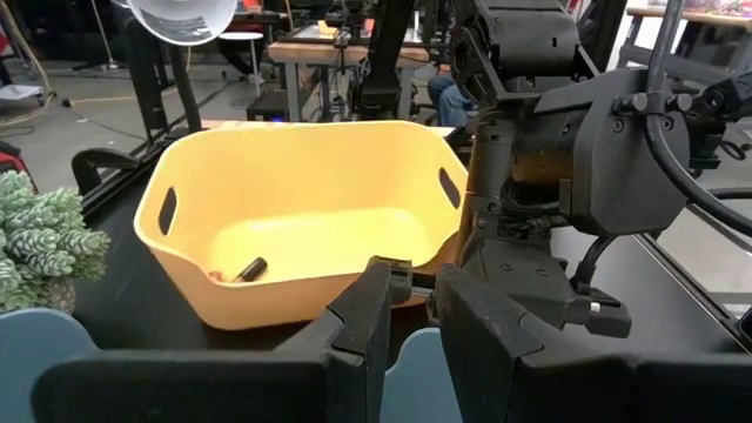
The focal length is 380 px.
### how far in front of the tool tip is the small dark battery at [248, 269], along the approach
It's 26.9cm.

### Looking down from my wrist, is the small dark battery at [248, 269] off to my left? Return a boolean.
true

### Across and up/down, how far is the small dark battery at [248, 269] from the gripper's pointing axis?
It's 15.2cm left and 13.9cm down in the gripper's frame.

